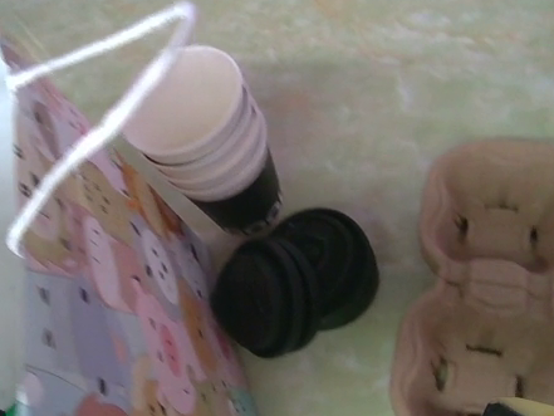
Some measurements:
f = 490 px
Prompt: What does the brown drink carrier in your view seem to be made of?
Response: Molded paper pulp

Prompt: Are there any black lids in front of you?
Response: Yes, there are black lids on the surface.

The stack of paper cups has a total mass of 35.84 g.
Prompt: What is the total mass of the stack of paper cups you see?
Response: 35.84 g

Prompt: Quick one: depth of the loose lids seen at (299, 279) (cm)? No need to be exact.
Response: 34 centimeters

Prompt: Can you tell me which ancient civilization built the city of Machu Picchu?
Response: The Inca

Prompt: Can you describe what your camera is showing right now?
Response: A stack of paper cups and some black lids sit on a pale greenish surface, between a bag printed with cartoon animals and a brown cup carrier.

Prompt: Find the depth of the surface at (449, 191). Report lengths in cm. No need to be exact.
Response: 36 centimeters

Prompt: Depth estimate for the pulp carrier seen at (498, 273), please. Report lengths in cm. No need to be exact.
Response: 31 centimeters

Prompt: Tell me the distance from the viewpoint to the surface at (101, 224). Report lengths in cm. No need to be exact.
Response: 24 centimeters

